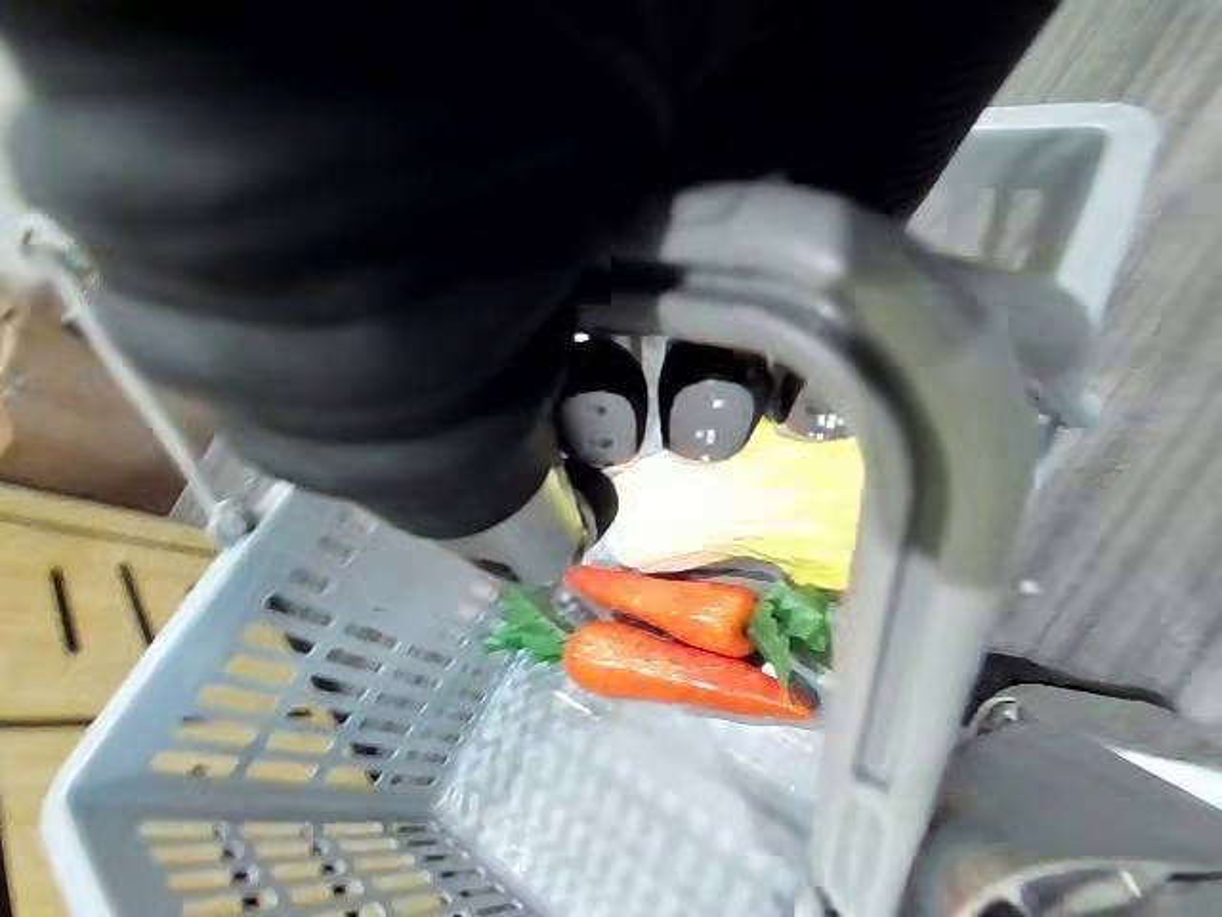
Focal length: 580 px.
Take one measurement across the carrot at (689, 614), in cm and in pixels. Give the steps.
Physical span ≈ 8.8 cm
Edge pixels: (593, 601), (748, 622)
Span in pixels = √((748 − 593)² + (622 − 601)²) = 156 px
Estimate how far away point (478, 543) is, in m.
0.093
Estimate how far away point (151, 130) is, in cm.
3.8
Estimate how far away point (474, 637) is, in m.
0.357
